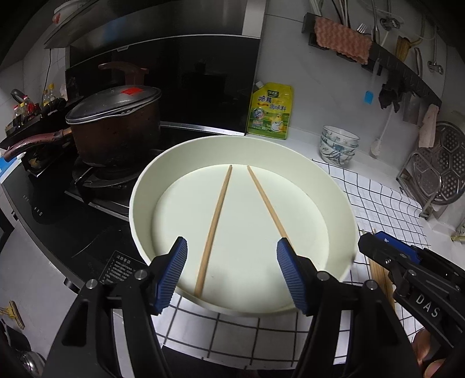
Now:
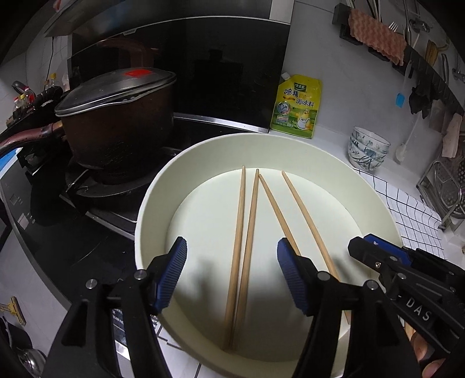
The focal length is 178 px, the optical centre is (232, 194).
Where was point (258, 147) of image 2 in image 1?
[227, 147]
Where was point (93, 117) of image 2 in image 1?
[99, 125]
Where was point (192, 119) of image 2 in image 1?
[176, 126]
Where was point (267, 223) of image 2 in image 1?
[232, 204]
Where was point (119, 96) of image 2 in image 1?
[119, 109]
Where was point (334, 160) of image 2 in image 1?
[293, 153]
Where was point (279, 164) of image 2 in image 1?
[247, 160]
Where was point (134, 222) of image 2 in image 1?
[127, 207]
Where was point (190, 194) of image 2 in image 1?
[173, 185]
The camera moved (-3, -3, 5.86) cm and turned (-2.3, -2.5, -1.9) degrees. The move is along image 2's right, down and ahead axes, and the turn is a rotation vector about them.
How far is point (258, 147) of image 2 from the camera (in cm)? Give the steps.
Match in image 1: (227, 147)
Lens distortion: small
With the camera's turn undone = (227, 147) rotated by (2.3, 2.5, 1.9) degrees = (236, 139)
Parallax in x = 236 - 258 = -22 px
Pixels from centre = 236 - 232 = 4 px
Depth = (focal length * move right - pixels from centre * move ahead) / parallax = (178 * (-3) - 4 * 5.86) / (-22) = (-534 - 23.44) / (-22) = -557.44 / (-22) = 25.3 cm
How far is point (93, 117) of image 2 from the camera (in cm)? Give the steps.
Match in image 1: (99, 125)
Lens distortion: too large to triangulate
Estimated depth: about 13.6 cm
